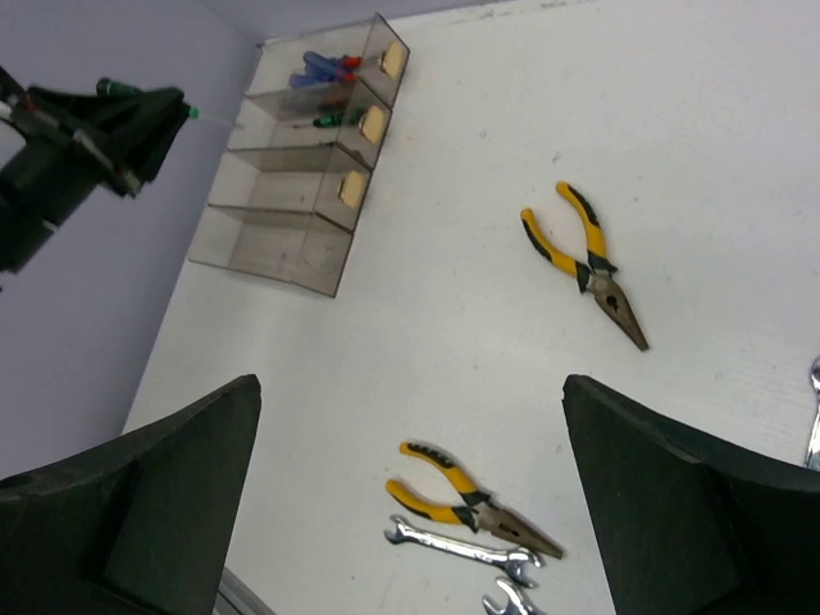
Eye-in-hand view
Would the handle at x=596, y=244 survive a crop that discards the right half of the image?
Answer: no
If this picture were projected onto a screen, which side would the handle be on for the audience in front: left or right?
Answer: right
